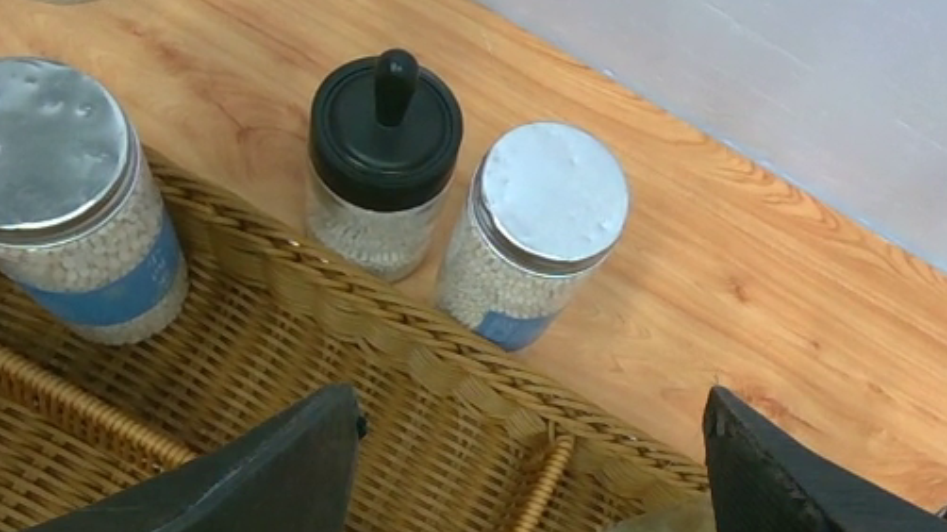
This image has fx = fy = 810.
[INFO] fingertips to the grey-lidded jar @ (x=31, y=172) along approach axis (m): 0.098
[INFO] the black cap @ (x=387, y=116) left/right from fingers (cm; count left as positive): +6.0
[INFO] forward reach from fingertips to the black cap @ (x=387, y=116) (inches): 7.1
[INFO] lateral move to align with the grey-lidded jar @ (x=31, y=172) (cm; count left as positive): +14.7
